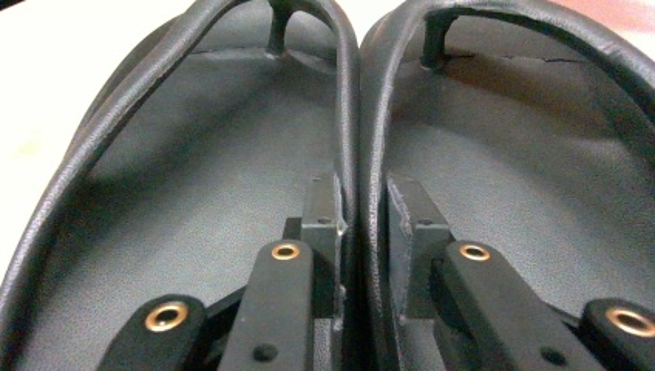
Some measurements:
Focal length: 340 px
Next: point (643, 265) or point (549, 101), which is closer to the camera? Comparing point (643, 265) and point (549, 101), the smaller distance from the camera belongs to point (643, 265).
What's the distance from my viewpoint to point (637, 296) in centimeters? Point (637, 296) lies at roughly 11.7 cm from the camera.
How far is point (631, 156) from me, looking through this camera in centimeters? In camera coordinates, point (631, 156) has a depth of 16.3 cm.
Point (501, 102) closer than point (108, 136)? No
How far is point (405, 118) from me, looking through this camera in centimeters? From the lens, point (405, 118) is about 17.9 cm away.
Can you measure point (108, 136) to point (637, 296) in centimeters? Measured point to point, point (108, 136) and point (637, 296) are 19.5 cm apart.
